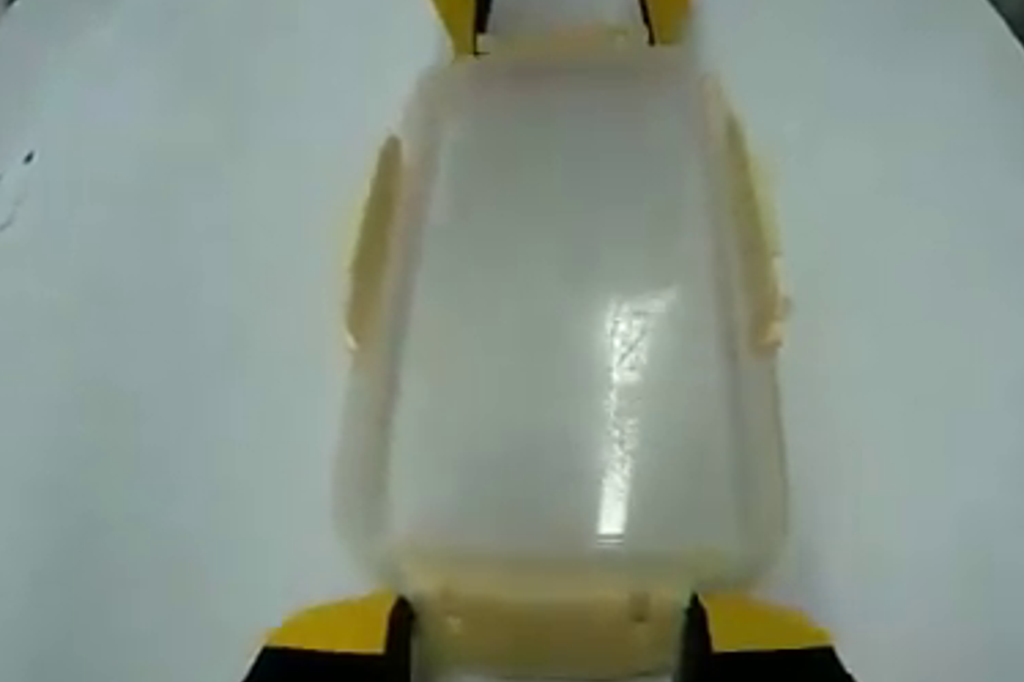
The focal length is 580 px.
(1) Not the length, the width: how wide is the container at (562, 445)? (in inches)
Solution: ~4.4 in
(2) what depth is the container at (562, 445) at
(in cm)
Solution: ~13.3 cm
